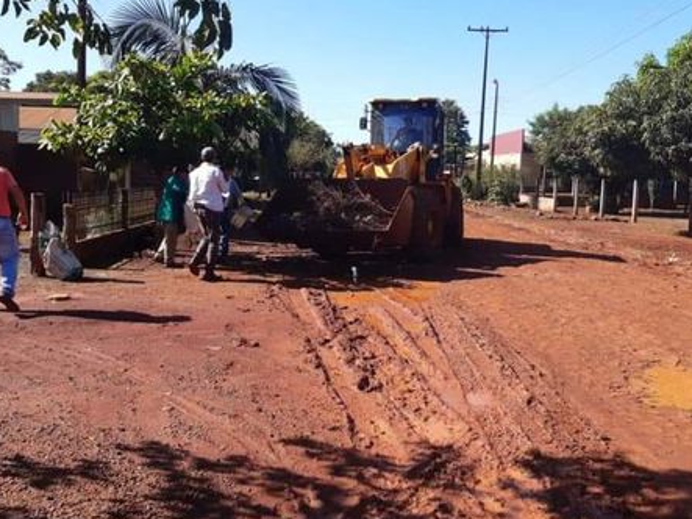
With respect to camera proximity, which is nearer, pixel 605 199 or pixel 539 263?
pixel 539 263

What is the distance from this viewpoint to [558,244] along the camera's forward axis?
19.9 m

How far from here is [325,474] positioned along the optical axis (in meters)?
4.58

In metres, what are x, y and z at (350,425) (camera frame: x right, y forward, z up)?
(0.03, 5.40, -1.05)

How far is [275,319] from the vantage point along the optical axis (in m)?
8.80

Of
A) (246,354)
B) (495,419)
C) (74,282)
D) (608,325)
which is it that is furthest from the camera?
(74,282)

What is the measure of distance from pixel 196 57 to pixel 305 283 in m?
5.16

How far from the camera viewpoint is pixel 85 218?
12.7 metres

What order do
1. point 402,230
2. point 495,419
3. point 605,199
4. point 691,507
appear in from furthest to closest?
point 605,199
point 402,230
point 495,419
point 691,507

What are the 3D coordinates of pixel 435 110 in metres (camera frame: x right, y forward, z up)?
(1.85, 17.58, 3.09)

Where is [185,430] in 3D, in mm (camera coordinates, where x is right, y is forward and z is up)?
(-970, 5151, -1032)

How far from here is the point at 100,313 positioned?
8.61 m

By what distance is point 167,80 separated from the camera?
1394 centimetres

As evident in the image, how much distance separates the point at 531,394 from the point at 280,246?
12.0 metres

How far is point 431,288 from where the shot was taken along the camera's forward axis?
37.8ft

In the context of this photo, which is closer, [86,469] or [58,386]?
[86,469]

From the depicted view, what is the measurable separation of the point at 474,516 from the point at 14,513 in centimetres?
213

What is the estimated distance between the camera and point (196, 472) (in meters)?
4.51

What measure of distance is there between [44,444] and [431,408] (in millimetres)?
2507

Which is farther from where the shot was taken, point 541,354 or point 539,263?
point 539,263

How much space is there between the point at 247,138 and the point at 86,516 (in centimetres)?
1359

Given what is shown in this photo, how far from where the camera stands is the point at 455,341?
792 cm

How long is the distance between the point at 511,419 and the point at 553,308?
462 cm
